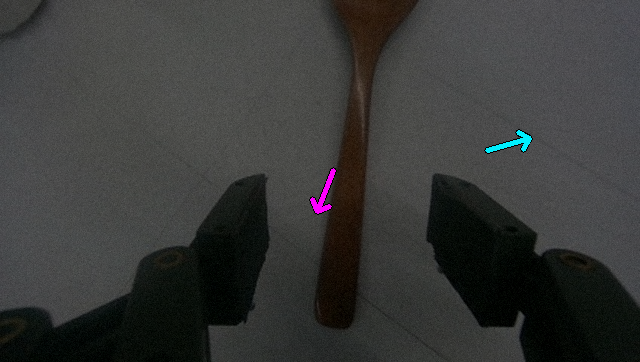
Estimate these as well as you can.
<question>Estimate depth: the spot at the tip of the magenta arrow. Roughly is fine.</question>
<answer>140 millimetres</answer>
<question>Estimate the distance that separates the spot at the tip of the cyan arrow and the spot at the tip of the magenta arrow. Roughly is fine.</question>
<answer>93 millimetres</answer>
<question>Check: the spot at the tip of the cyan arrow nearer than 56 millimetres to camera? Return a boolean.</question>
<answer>false</answer>
